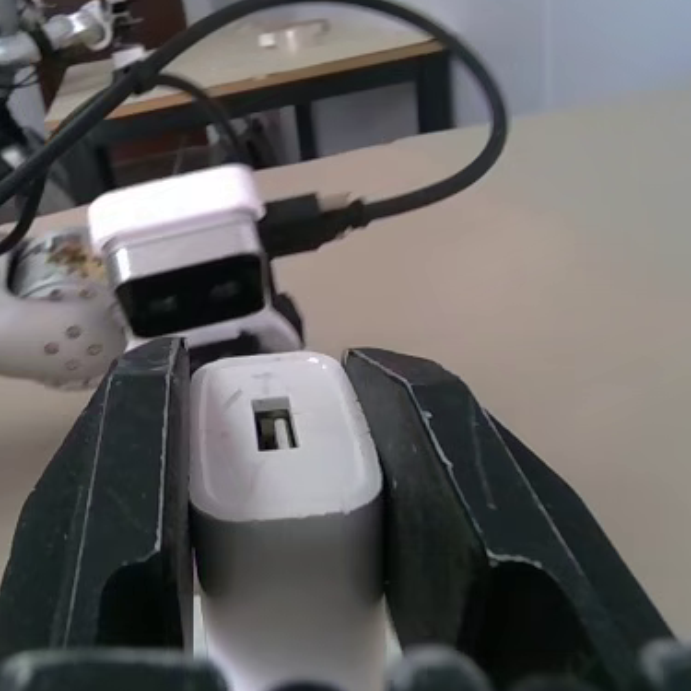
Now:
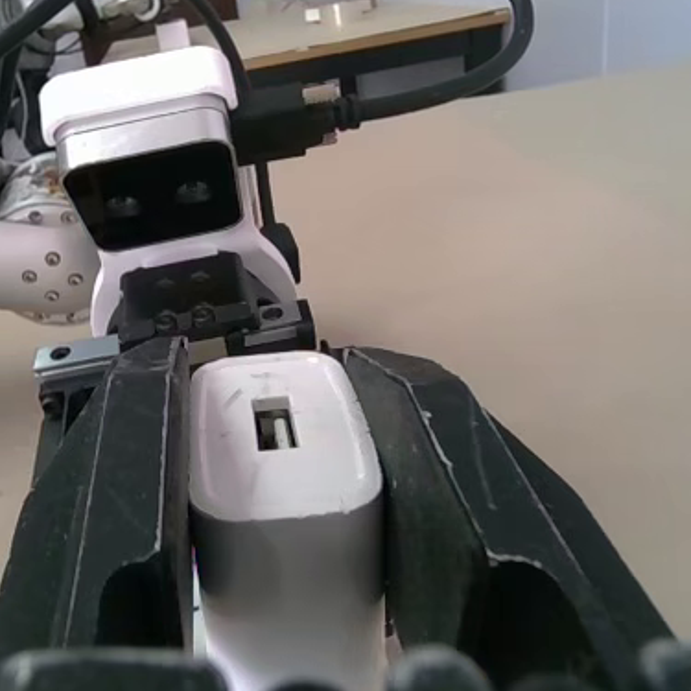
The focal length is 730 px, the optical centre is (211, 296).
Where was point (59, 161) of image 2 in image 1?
[100, 269]
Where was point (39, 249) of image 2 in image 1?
[60, 324]
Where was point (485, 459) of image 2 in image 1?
on the gripper
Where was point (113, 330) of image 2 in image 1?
hidden
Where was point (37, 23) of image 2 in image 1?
[65, 135]
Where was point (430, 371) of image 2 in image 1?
on the gripper
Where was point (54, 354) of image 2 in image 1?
hidden
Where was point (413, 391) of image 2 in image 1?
on the gripper
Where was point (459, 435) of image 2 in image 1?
on the gripper
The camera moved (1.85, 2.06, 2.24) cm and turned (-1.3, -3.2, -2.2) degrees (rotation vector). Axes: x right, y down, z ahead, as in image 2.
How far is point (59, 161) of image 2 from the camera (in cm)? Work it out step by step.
Match in image 1: (100, 269)
Lens distortion: small
With the camera's turn undone = (100, 269) rotated by (1.3, 3.2, 2.2) degrees = (143, 249)
Shift in y = 249 - 161 = 88 px
Pixels from centre = 249 - 296 = -47 px
Depth = (focal length * move down - pixels from centre * move ahead) / shift = (730 * 2.06 - (-47) * 2.24) / 88 = (1503.8 - (-105.28)) / 88 = 1609.08 / 88 = 18.3 cm
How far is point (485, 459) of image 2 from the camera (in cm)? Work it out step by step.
Match in image 1: it moves with the camera, so can't triangulate
Depth ≈ 6.7 cm
